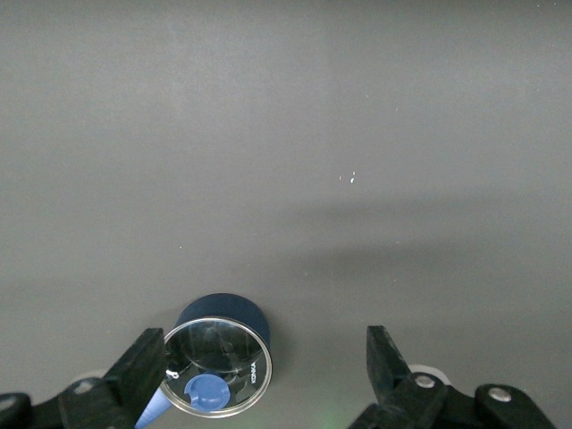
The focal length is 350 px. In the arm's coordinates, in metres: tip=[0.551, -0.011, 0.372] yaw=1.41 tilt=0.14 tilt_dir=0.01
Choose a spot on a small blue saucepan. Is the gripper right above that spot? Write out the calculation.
Small blue saucepan: at (219, 349)
Going straight down, the gripper lands at: (276, 204)
Error right in the image ≈ -0.093 m
Error up in the image ≈ -0.214 m
Image right, in the arm's axes = (cos(yaw), sin(yaw)) = (cos(1.41), sin(1.41)) = (0.160, 0.987)
Image up, in the arm's axes = (-sin(yaw), cos(yaw)) = (-0.987, 0.160)
Move = error right * image right + error up * image up = -0.093 * (0.160, 0.987) + (-0.214) * (-0.987, 0.160) = (0.196, -0.126) m
New position = tip + move = (0.551, -0.011) + (0.196, -0.126) = (0.747, -0.137) m
Length of the move = sqrt(0.196^2 + (-0.126)^2) = 0.233 m
Lined up (within 0.02 m)? 0.233 >= 0.02, so no
